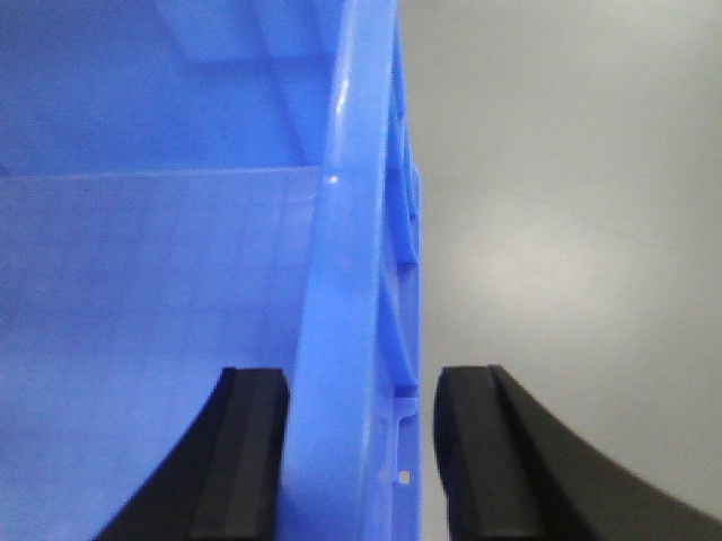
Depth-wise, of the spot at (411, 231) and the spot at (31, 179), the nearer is the spot at (411, 231).
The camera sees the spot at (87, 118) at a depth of 29.7 cm.
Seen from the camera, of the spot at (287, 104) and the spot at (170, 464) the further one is the spot at (287, 104).
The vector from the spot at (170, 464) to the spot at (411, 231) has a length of 19.7 cm.
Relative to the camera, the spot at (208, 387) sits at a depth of 28.7 cm.
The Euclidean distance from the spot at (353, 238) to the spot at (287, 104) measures 16.4 cm.
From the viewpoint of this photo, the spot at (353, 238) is 11.3 cm away.
